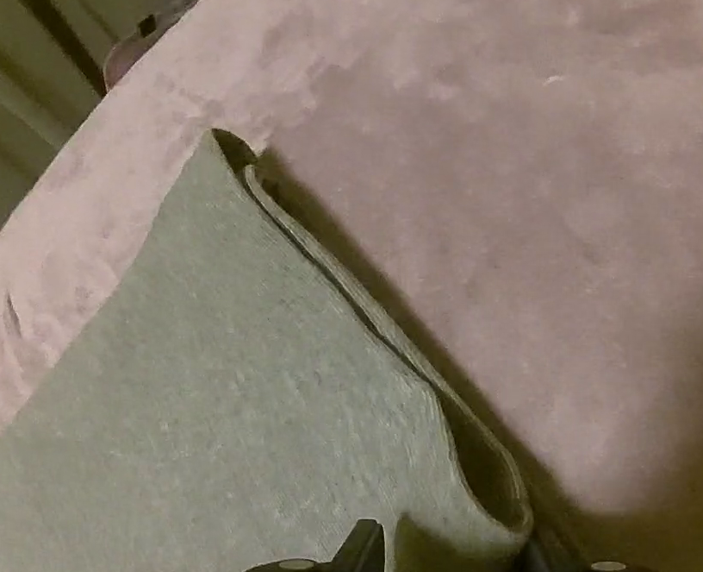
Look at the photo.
- How much farther off is the surface at 128,9 than the surface at 267,443? (in millimetres) Format: JSON
- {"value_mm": 891}
- The surface at 469,58 from the surface at 533,374, distance? (in millimetres) Format: JSON
- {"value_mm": 171}
- What's the straight distance from the surface at 128,9 over to the surface at 267,443? (in millimetres) Format: JSON
- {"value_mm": 1135}
